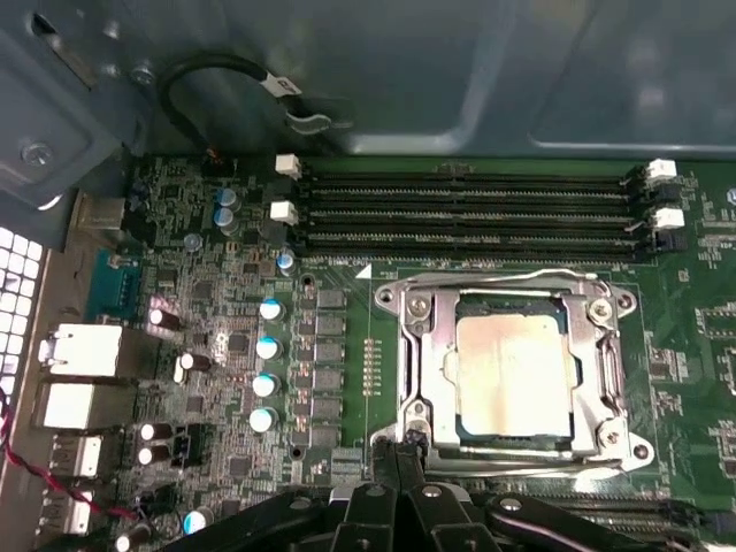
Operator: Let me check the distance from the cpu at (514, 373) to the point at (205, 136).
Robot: 16 centimeters
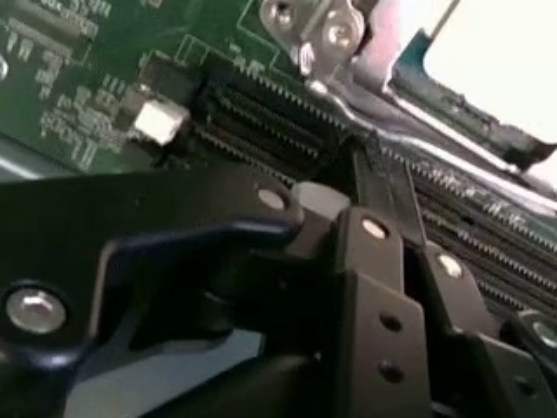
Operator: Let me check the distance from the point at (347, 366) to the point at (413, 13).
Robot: 9 centimeters
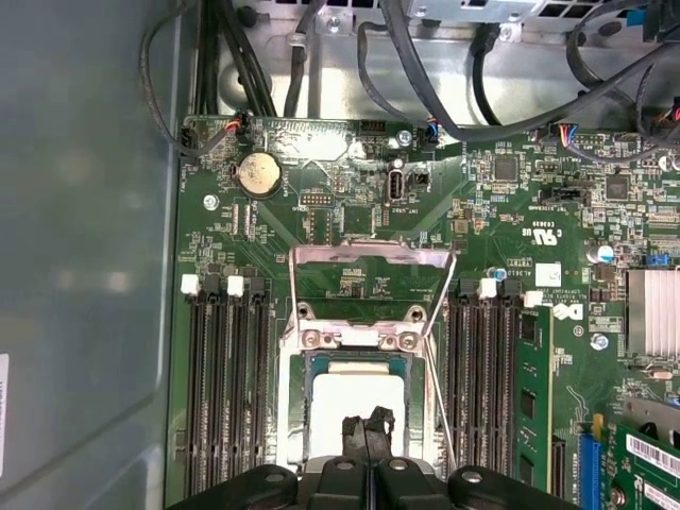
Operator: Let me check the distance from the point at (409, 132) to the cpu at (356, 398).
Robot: 13 centimeters
